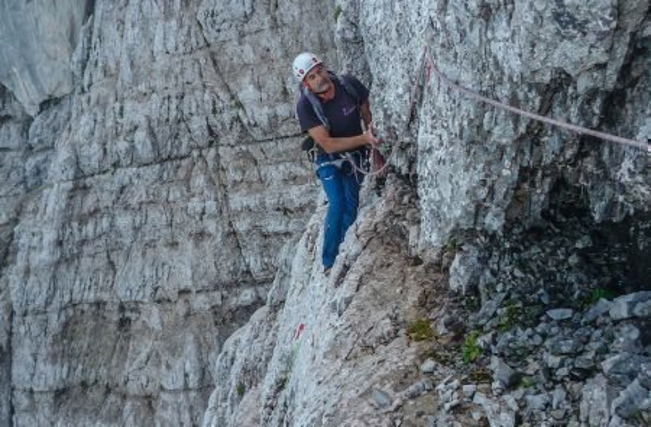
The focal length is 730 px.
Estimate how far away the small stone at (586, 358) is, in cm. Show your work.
Endpoints: (574, 362), (594, 362)
Actual span ~ 15.5 cm
Span in the image = 594 - 574 = 20 px
Distance = focal length * actual span / span in the image = 730 * 15.5 / 20 = 565.8 cm
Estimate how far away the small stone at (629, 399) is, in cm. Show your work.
Endpoints: (640, 382), (614, 414)
Actual span ~ 27.6 cm
Span in the image = sqrt((640 - 614)**2 + (414 - 382)**2) = 41 px
Distance = focal length * actual span / span in the image = 730 * 27.6 / 41 = 491.4 cm
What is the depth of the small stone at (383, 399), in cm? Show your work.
Endpoints: (371, 399), (393, 399)
Actual span ~ 18.2 cm
Span in the image = 393 - 371 = 22 px
Distance = focal length * actual span / span in the image = 730 * 18.2 / 22 = 603.9 cm
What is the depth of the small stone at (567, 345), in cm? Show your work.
Endpoints: (547, 348), (583, 344)
Actual span ~ 27.9 cm
Span in the image = sqrt((583 - 547)**2 + (348 - 344)**2) = 36 px
Distance = focal length * actual span / span in the image = 730 * 27.9 / 36 = 565.8 cm
